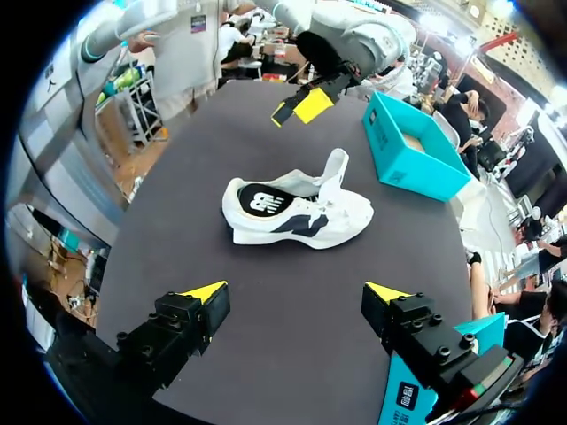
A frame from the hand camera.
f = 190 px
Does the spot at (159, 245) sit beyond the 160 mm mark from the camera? Yes.
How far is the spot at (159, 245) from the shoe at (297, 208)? 291 mm.
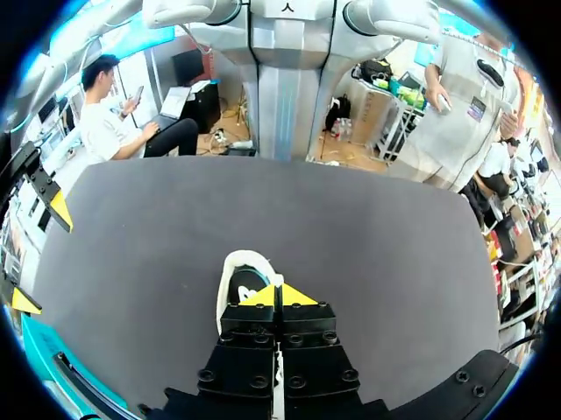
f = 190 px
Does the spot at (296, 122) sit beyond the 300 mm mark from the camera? Yes.
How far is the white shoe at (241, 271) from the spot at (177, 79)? 1885 mm.
